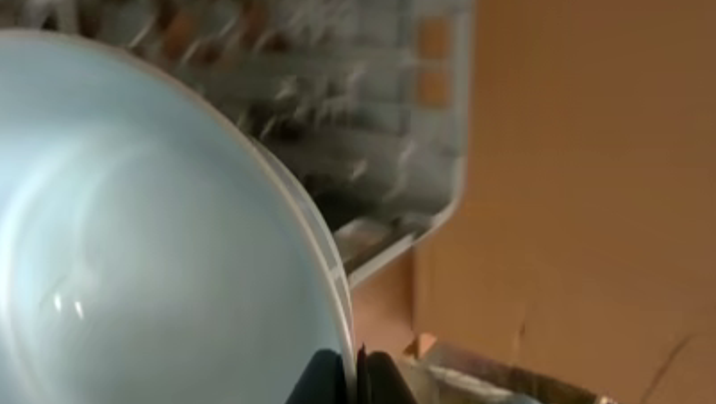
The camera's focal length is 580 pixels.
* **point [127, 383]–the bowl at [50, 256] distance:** 37 mm
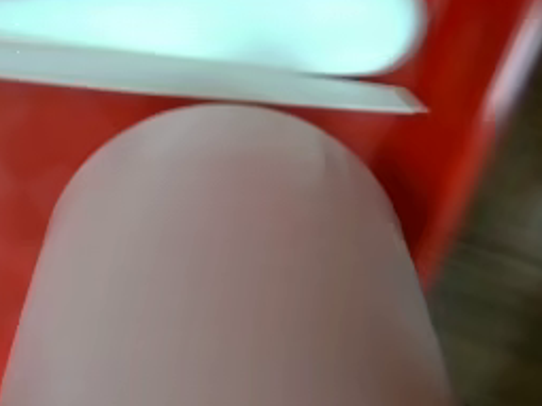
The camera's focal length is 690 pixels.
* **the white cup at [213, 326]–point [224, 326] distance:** 1 mm
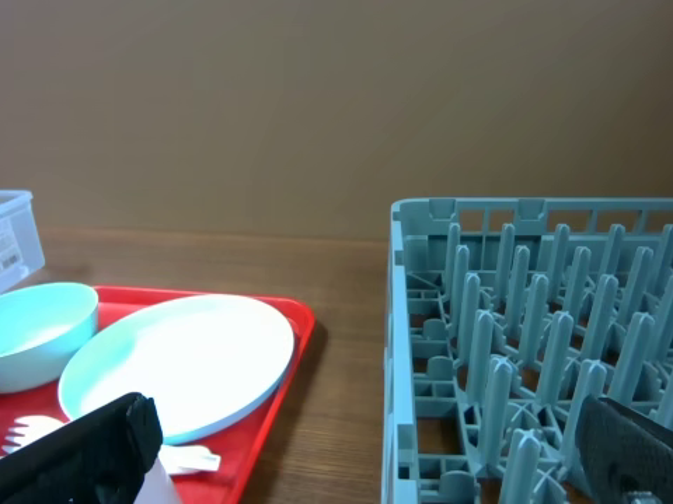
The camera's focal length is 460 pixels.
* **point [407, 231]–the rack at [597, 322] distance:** 212 mm
